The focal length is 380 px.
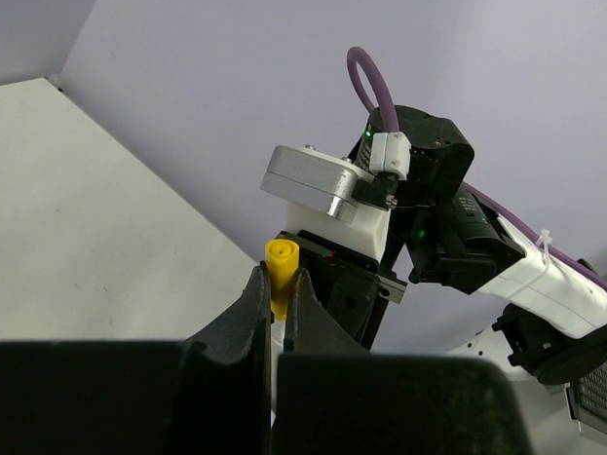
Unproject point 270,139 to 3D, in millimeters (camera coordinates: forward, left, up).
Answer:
(708, 62, 162)

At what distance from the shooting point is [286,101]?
671mm

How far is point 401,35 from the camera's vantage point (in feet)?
1.948

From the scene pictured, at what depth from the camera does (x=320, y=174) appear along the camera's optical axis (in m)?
0.172

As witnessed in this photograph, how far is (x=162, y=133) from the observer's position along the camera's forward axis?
73.5 centimetres

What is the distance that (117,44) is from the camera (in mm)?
667

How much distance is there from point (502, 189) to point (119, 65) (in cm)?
72.6

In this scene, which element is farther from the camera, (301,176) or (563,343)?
(563,343)

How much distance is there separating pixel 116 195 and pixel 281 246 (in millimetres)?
579

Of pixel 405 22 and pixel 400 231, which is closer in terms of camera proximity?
pixel 400 231

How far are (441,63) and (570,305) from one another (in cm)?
41.1

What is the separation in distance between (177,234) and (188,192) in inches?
5.71

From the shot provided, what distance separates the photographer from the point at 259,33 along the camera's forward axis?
62.5 centimetres

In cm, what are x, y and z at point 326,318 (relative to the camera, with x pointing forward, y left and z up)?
(9.6, -0.6, -2.3)

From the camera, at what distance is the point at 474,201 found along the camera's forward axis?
12.02 inches

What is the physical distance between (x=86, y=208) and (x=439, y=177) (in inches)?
20.41

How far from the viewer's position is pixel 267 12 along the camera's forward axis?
0.608 m

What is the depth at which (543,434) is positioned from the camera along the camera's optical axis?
3.619 feet

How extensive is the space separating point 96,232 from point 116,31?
36.3 centimetres

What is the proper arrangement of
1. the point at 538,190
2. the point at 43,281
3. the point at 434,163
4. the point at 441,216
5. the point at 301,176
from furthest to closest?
1. the point at 538,190
2. the point at 43,281
3. the point at 441,216
4. the point at 434,163
5. the point at 301,176

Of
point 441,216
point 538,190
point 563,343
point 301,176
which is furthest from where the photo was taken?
point 538,190

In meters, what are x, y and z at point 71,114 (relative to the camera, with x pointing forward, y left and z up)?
(0.664, 0.408, 0.199)
